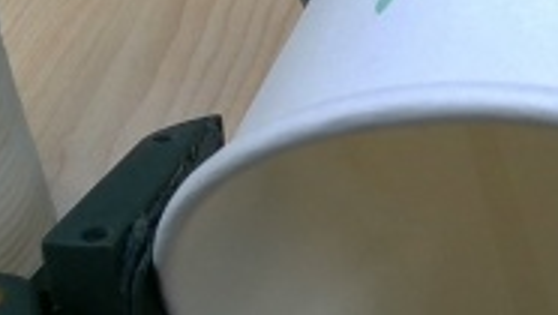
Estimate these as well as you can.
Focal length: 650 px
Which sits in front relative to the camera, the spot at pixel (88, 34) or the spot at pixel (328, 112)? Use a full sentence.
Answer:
Of the spot at pixel (88, 34) and the spot at pixel (328, 112), the one in front from the camera's view is the spot at pixel (328, 112).
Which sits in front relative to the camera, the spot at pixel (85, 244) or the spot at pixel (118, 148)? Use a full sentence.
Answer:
Of the spot at pixel (85, 244) and the spot at pixel (118, 148), the one in front from the camera's view is the spot at pixel (85, 244).
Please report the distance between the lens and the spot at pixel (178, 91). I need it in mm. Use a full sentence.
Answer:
The camera is separated from the spot at pixel (178, 91) by 290 millimeters.
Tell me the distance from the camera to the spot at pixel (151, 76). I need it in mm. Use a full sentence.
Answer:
The camera sees the spot at pixel (151, 76) at a depth of 293 millimeters.
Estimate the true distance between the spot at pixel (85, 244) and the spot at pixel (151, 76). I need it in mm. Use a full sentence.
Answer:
The Euclidean distance from the spot at pixel (85, 244) to the spot at pixel (151, 76) measures 230 millimeters.
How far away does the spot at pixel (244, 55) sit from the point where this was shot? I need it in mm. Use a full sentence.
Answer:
The estimated depth of the spot at pixel (244, 55) from the camera is 305 millimeters.
